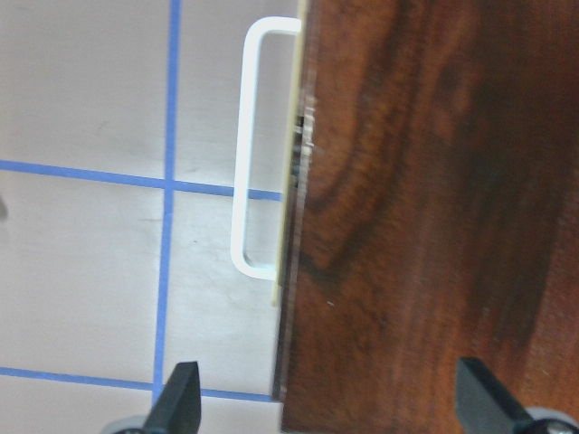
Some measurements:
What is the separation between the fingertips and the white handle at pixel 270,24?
~347 millimetres

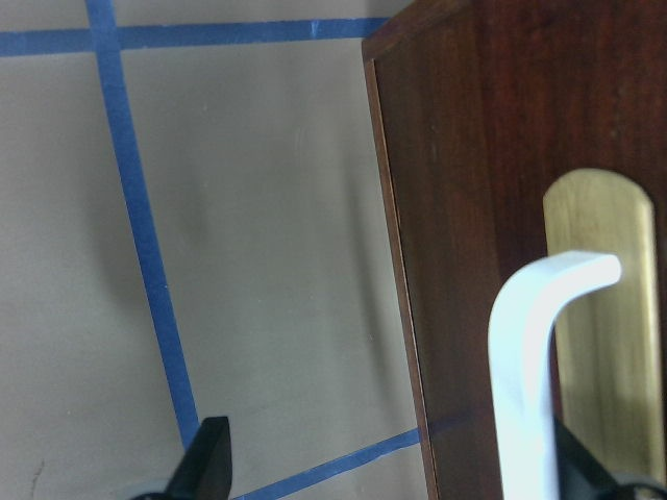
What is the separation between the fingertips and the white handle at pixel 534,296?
~69 millimetres

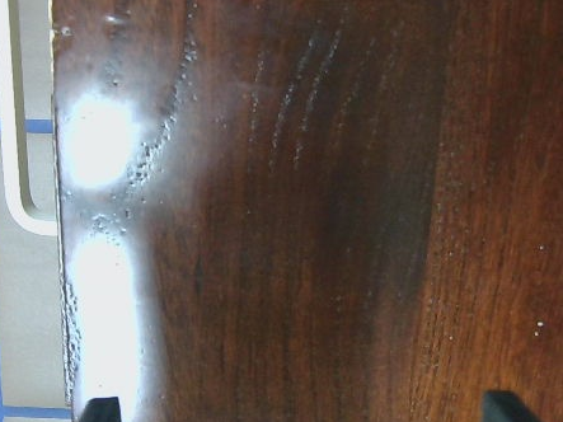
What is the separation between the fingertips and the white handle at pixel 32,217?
~172 millimetres

